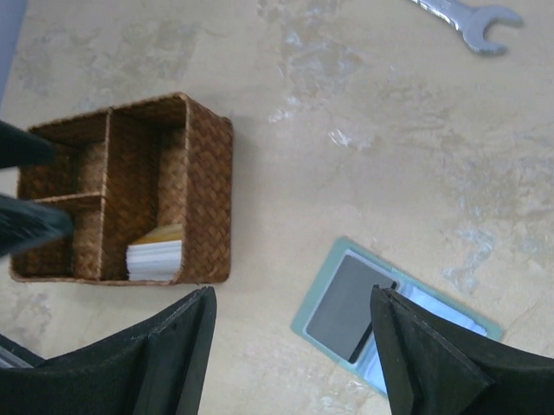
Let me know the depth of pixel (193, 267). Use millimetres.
~365 millimetres
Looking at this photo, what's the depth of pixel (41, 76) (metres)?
~0.625 metres
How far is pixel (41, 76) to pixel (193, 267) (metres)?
~0.481 metres
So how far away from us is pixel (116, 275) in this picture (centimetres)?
~41.2 centimetres
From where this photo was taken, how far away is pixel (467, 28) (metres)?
~0.335 metres
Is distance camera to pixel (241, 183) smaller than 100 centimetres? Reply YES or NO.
YES
